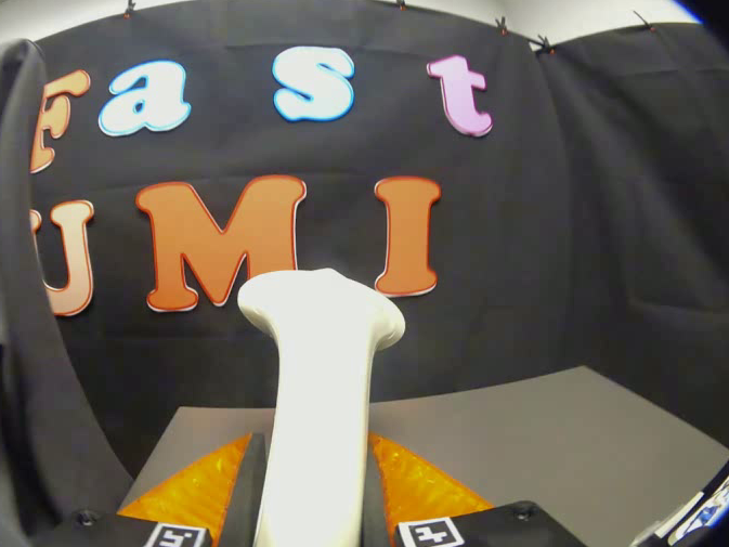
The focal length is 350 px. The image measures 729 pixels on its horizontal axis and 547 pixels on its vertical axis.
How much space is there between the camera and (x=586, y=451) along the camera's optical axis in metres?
0.272

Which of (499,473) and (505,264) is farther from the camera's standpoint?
(505,264)

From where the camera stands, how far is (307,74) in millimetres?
793

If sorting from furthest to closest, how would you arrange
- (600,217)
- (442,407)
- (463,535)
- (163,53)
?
(600,217) → (163,53) → (442,407) → (463,535)

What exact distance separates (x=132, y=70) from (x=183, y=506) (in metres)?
1.087

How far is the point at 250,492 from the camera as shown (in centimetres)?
8.7

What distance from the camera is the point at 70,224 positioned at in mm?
666

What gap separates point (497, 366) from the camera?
1032 mm

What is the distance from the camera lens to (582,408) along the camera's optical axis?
0.359 meters

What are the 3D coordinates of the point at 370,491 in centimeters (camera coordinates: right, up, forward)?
(0.5, -7.9, 9.3)

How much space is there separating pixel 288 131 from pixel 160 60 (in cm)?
46.1

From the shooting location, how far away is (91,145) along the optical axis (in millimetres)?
658

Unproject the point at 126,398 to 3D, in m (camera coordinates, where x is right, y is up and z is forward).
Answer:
(-0.635, -0.387, 0.746)

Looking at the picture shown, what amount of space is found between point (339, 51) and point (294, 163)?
1.389 feet

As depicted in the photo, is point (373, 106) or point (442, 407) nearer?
point (442, 407)

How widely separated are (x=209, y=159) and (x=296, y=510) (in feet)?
2.809

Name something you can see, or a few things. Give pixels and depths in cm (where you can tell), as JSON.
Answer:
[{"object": "white garment steamer", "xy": [313, 409], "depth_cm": 12.0}, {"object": "black cloth wall", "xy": [633, 215]}]

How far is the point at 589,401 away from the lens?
1.226 ft
